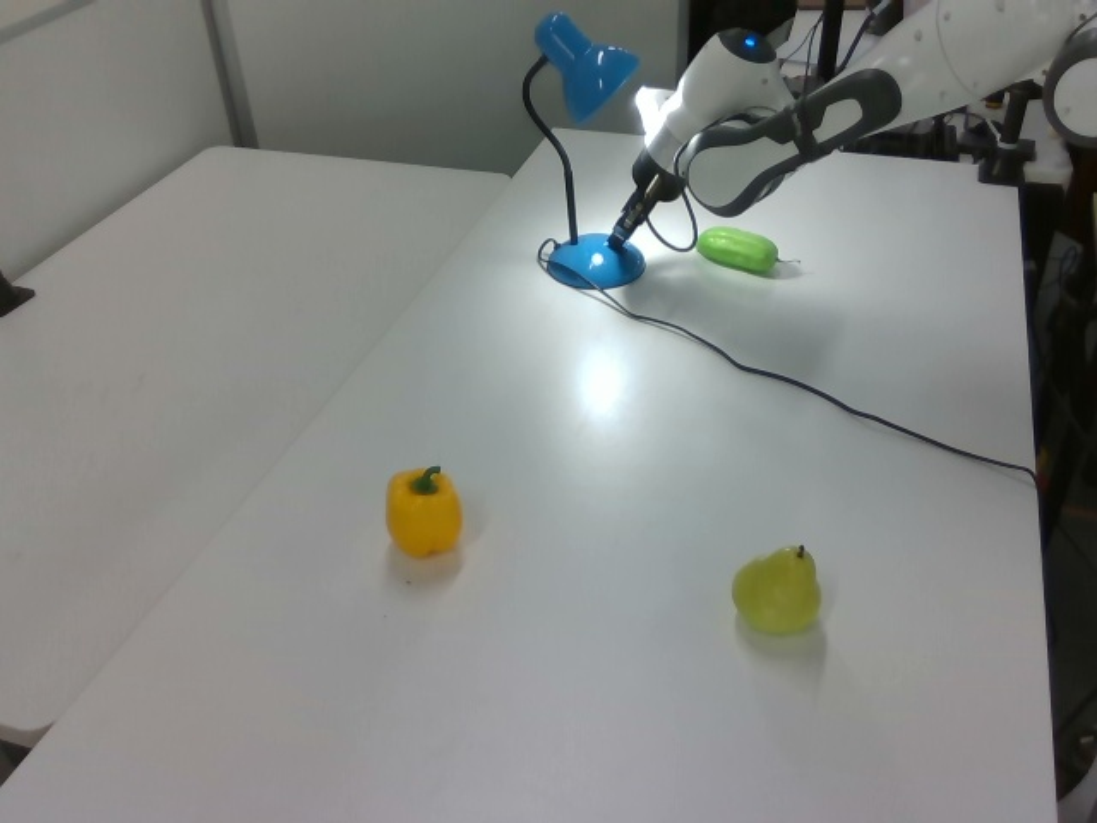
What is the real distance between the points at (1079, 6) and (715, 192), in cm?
38.7
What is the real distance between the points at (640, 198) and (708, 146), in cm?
21.1
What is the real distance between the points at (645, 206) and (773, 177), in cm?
25.9
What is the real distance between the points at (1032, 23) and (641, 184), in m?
0.511
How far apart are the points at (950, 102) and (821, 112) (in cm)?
12.4
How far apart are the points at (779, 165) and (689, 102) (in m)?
0.169
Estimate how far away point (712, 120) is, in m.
1.234
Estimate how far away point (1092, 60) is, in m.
0.888
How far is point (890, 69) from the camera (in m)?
1.036
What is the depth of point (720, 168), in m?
1.151
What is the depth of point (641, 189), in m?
1.351
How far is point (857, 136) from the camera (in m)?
1.069
